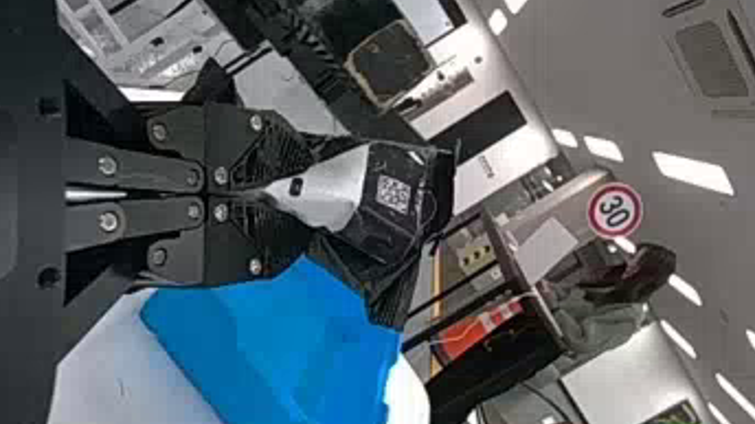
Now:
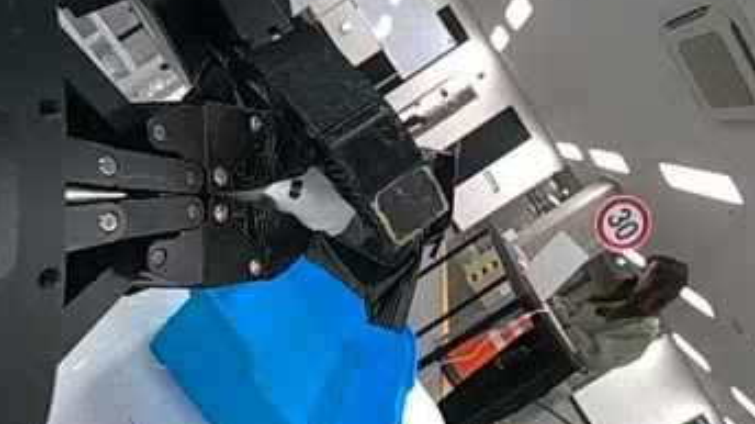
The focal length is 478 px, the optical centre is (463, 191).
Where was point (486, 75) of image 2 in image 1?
[483, 59]
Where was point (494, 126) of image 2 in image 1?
[490, 111]
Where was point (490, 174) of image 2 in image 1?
[485, 159]
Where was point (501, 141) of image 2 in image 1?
[497, 126]
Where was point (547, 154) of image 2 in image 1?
[542, 141]
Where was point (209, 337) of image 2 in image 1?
[197, 308]
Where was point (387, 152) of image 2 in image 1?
moved
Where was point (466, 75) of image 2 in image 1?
[463, 59]
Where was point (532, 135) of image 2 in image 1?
[527, 120]
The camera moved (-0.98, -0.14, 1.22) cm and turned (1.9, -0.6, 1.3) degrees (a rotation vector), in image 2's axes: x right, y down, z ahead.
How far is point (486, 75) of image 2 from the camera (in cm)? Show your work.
Same point in image 1: (483, 59)
Lens distortion: small
Without the rotation = (483, 59) rotated by (-1.9, 0.6, -1.3) degrees = (485, 75)
Disparity in x = 485 − 486 = -1 px, too small to triangulate
Depth by eye ≈ 699.1 cm
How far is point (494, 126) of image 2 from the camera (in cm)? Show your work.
Same point in image 1: (490, 111)
Lens distortion: small
Without the rotation = (490, 111) rotated by (-1.9, 0.6, -1.3) degrees = (493, 127)
Disparity in x = 493 − 494 = -1 px, too small to triangulate
Depth by eye ≈ 703.8 cm
